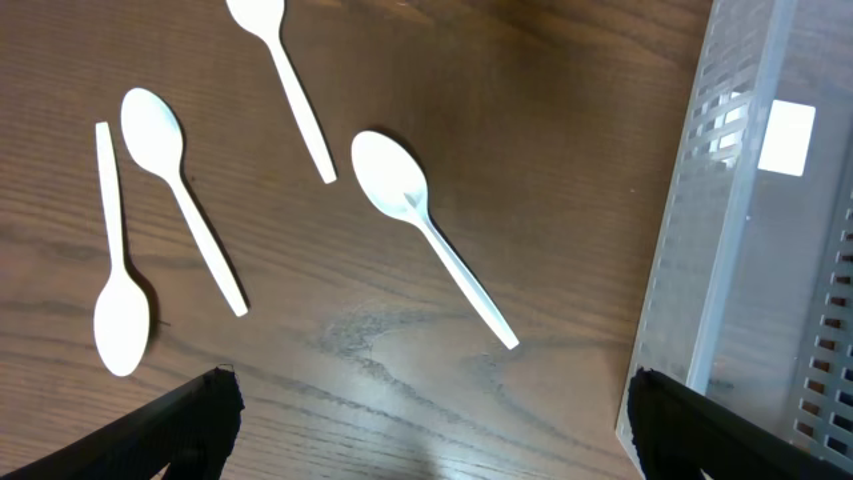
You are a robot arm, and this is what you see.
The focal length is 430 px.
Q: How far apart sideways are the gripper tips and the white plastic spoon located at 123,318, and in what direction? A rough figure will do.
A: Left by 0.20 metres.
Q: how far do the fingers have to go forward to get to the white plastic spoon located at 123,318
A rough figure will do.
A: Around 0.16 metres.
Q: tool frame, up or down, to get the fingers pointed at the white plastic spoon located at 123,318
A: Down.
